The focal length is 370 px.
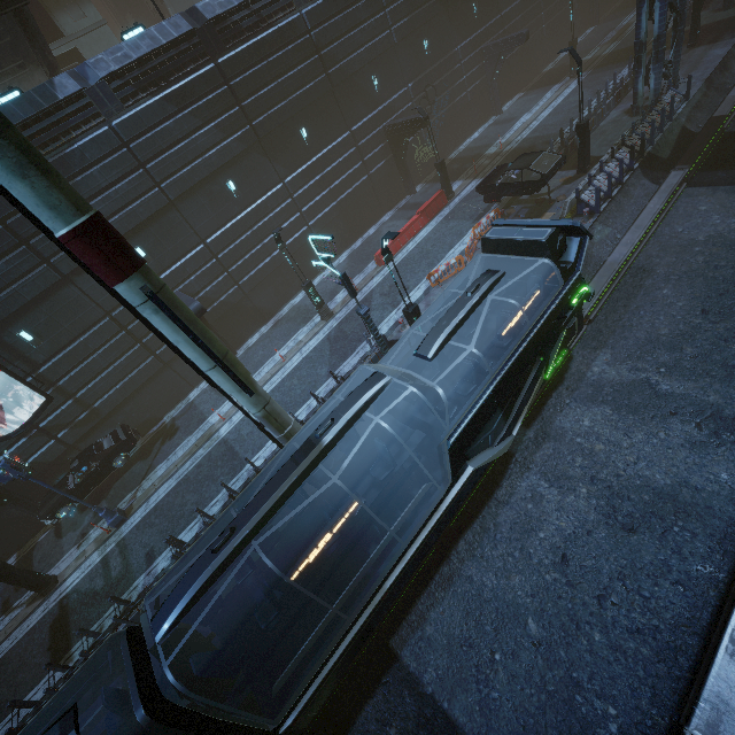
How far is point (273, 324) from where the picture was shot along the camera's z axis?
2322cm

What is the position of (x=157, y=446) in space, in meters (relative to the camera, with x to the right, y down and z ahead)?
(-11.15, 4.18, 19.55)

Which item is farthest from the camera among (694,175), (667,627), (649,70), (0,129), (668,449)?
(649,70)

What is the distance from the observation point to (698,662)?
7.64 meters

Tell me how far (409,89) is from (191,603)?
101 ft

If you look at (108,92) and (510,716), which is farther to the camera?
(108,92)

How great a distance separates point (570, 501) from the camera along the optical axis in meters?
10.6

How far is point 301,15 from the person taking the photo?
780 inches

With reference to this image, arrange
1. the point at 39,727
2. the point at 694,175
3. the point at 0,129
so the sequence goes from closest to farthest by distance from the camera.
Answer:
the point at 0,129
the point at 39,727
the point at 694,175

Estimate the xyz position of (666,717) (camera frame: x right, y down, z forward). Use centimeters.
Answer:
(598, 698, 734)

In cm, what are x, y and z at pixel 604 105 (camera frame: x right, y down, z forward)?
(1446, -1600, 2241)

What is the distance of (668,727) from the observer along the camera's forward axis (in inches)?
285

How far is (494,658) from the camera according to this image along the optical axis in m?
9.02

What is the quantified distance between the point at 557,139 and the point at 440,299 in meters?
15.6

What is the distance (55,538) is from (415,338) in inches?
782

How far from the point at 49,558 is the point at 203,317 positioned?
43.8 feet

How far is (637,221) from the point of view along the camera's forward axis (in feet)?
52.7

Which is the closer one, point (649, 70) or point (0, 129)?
point (0, 129)

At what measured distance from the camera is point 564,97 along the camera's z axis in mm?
27922

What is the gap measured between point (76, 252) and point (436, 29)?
101ft

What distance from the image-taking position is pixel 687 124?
19844 mm

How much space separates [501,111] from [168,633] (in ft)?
128

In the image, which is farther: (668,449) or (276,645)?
(668,449)
